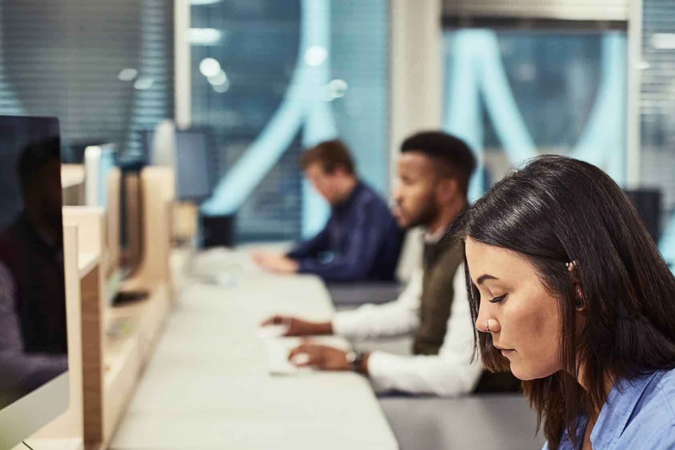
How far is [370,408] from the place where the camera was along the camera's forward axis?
1.97 m

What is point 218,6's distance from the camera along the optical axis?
18.0 ft

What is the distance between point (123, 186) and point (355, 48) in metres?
2.99

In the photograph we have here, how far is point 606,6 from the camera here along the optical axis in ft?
18.0

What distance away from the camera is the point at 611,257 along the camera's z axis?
917 mm

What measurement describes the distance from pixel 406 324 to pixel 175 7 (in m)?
3.11

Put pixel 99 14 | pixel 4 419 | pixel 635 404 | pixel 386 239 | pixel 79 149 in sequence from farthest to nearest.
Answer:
pixel 99 14
pixel 386 239
pixel 79 149
pixel 4 419
pixel 635 404

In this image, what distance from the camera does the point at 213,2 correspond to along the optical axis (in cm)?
546

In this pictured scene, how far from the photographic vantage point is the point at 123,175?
290 cm

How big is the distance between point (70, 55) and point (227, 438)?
4158mm

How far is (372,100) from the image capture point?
5.59 meters

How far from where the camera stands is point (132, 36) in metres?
5.45

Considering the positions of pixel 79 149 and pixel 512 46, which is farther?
pixel 512 46

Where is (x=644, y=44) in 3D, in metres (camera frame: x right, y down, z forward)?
(1.91, -1.13, 5.57)

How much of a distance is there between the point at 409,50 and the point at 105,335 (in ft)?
11.4

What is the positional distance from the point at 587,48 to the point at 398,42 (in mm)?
1235

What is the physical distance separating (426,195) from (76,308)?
1.36m

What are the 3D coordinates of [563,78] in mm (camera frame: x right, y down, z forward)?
(1431, -929, 5686)

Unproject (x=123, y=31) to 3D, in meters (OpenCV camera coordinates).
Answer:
(-1.26, -1.14, 5.44)

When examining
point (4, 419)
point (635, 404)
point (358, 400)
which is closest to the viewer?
point (635, 404)

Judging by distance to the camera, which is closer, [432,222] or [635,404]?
[635,404]

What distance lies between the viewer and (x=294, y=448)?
5.53ft

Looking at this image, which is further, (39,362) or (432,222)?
(432,222)
